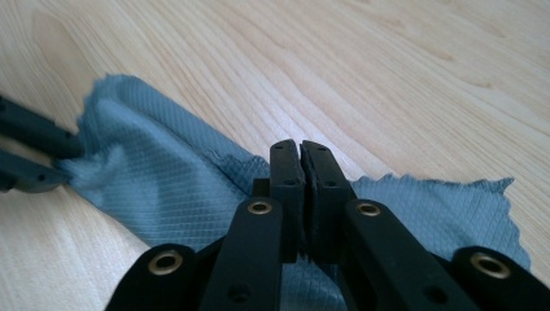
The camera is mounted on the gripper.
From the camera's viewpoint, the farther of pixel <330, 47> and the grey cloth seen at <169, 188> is pixel <330, 47>.
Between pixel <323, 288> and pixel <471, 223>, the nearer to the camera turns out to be pixel <323, 288>.
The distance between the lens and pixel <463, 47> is 22.1 cm.
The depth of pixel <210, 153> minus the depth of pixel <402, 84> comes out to -5.4 cm.
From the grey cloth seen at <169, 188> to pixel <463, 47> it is 24.0 cm.
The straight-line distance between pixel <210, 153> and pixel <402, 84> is 14.4 cm.
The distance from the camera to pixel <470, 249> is 6.0 cm.
